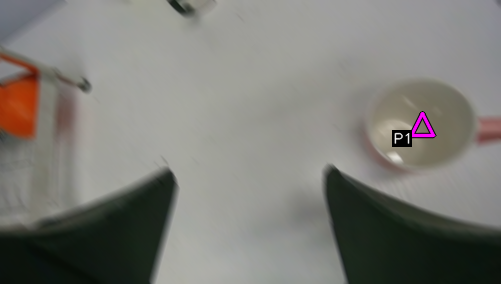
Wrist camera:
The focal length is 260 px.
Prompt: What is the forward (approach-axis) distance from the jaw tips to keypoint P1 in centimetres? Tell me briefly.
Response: About 11.3 centimeters, forward only.

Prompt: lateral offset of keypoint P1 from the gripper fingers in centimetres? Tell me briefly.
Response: Something like 19.1 centimeters to the right.

